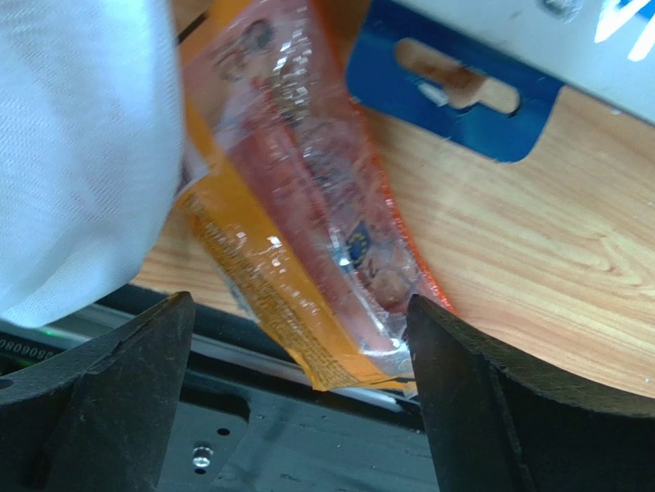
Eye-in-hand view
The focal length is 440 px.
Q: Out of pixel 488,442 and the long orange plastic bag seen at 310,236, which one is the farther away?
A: long orange plastic bag seen at 310,236
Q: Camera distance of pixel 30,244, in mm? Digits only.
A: 108
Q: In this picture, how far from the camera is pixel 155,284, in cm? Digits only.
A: 16.7
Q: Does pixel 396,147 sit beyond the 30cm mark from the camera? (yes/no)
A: No.
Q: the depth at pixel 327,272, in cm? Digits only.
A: 13.0
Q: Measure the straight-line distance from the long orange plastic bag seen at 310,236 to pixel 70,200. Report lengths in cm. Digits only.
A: 5.9
